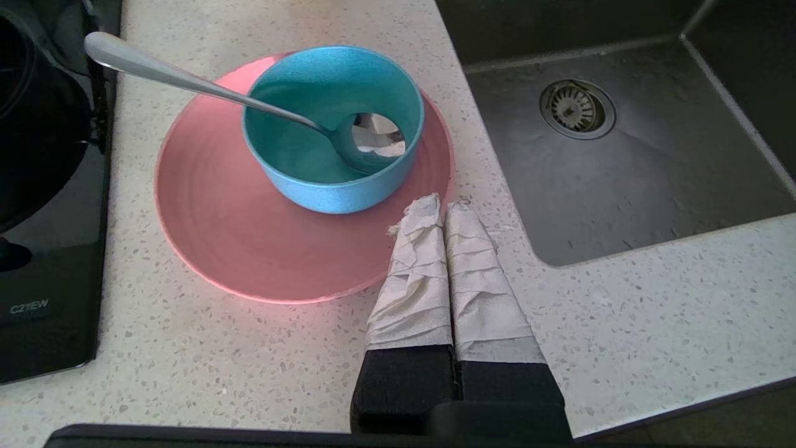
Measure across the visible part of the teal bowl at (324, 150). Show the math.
Actual span ≈ 12.0 cm
Edges: (310, 209), (351, 46)
Apparent span = sqrt((351 - 310)^2 + (209 - 46)^2) = 168 px
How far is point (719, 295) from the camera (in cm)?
28.0
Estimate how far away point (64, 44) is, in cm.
33.9
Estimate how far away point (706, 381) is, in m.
0.257
